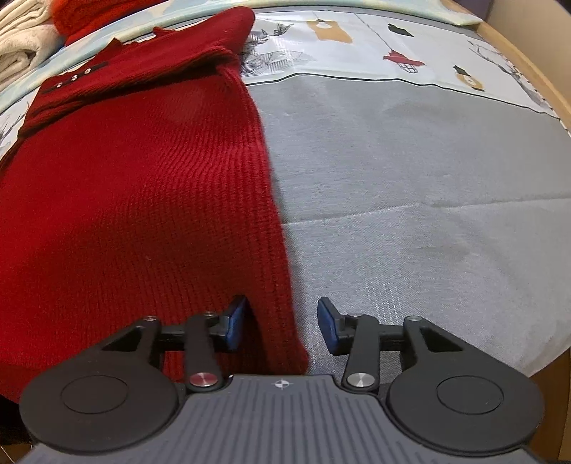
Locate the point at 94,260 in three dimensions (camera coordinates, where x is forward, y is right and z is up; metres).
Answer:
(0.168, -0.145, -0.015)

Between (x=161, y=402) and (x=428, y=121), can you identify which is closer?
(x=161, y=402)

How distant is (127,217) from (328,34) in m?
0.422

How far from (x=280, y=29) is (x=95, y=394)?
0.515 m

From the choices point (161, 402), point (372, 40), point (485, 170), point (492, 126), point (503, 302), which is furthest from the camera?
point (372, 40)

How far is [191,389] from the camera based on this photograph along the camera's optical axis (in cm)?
5.4

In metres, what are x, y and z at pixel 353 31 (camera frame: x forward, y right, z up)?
(0.361, 0.128, 0.379)

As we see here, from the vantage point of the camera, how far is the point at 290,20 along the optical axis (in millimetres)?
380

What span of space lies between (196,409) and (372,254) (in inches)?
6.71

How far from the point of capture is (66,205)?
19.4 cm

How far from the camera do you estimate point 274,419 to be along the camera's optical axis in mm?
46

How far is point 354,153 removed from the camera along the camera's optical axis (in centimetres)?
23.3

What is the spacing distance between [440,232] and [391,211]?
4.8 centimetres

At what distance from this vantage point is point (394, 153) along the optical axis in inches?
9.21

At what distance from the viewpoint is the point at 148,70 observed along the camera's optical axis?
274 mm

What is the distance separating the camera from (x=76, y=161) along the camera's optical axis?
228mm

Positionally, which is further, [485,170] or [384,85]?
[384,85]

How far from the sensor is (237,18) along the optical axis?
11.53 inches

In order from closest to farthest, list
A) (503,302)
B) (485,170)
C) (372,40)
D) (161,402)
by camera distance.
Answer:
1. (161,402)
2. (503,302)
3. (485,170)
4. (372,40)

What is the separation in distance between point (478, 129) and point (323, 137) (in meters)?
0.223

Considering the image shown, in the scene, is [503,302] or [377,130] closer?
[503,302]

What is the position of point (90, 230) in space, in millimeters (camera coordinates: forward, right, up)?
(169, -150, 8)

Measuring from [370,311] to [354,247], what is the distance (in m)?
0.049
